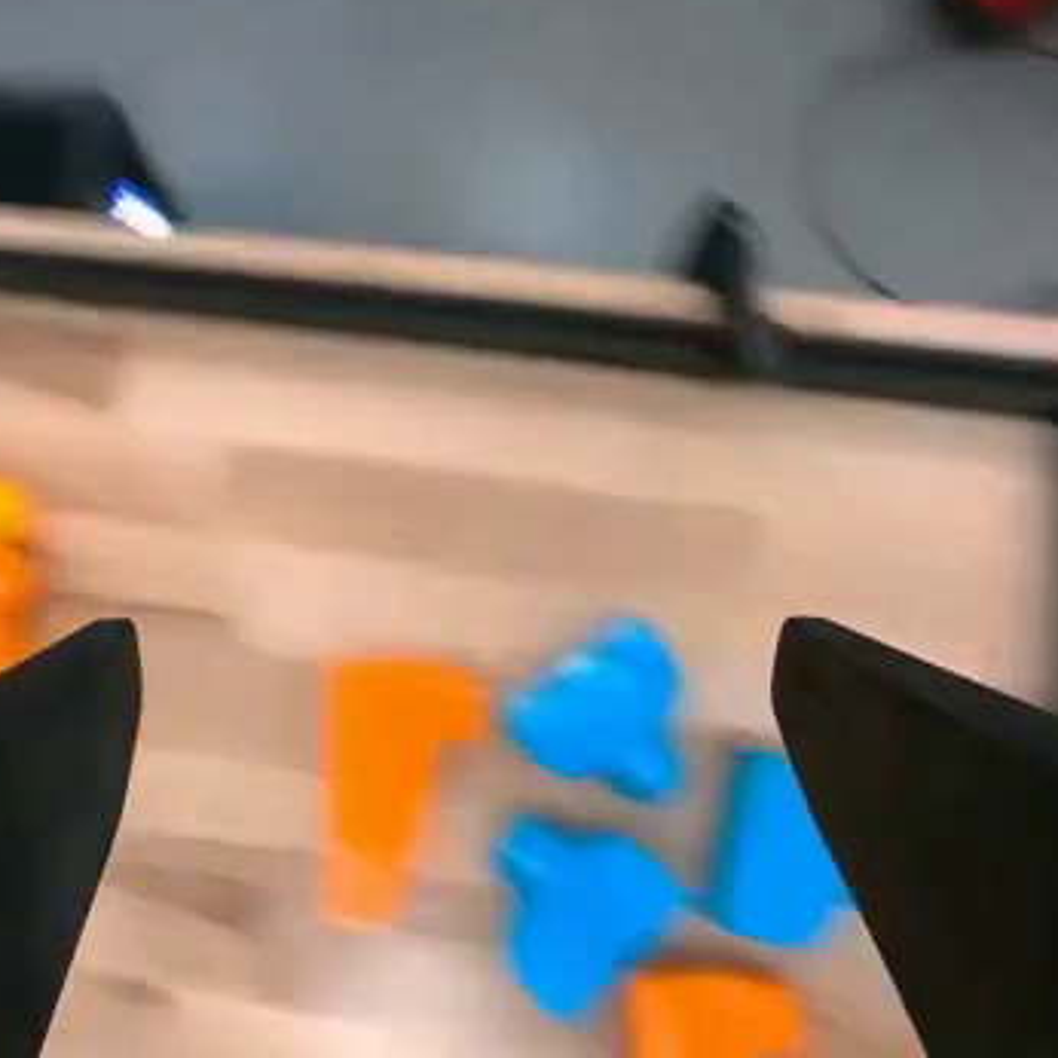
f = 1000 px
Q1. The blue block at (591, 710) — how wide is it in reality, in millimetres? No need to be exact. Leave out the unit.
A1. 57

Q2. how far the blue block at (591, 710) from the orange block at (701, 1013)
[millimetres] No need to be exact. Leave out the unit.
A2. 107

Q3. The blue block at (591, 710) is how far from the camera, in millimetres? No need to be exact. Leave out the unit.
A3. 363

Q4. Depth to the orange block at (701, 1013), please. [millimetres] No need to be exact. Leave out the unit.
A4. 336

